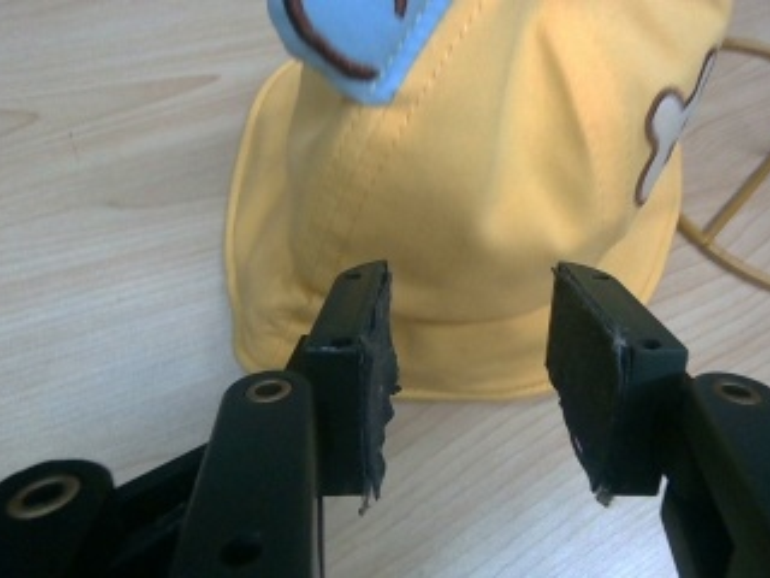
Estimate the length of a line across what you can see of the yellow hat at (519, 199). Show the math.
Physical size: about 19.2 cm
Edges: (232, 199), (679, 199)
Size in pixels = 679 - 232 = 447 px
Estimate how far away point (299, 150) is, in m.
0.139
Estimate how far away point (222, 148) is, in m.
0.216
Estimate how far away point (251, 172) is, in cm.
20.8
